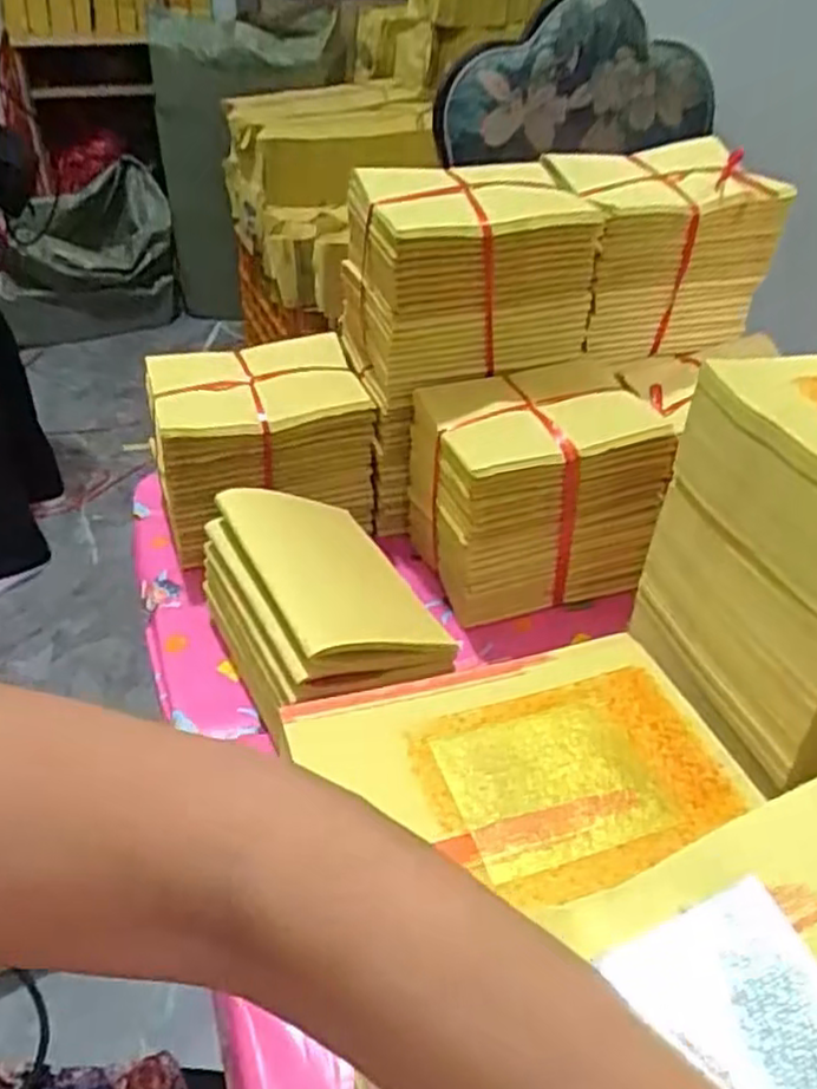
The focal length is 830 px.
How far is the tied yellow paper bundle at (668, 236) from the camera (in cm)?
67.8
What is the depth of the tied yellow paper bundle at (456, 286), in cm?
64.1
